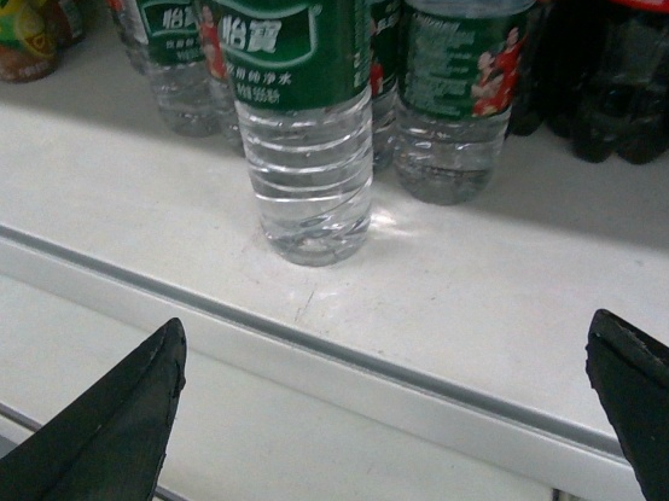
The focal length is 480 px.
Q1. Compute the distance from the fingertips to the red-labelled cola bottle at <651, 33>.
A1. 24.5 centimetres

